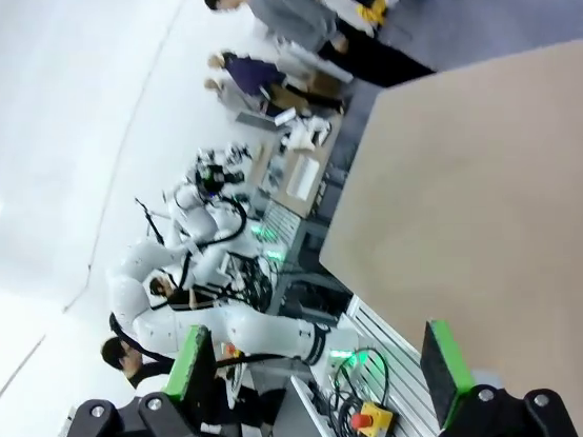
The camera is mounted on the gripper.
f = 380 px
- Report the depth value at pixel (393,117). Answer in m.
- 1.051 m
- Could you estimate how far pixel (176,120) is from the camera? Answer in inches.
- 150.8 in
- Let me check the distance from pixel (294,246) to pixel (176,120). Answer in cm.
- 241.0 cm
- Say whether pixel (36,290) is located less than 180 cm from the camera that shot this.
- Nope
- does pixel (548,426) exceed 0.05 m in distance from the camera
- Yep
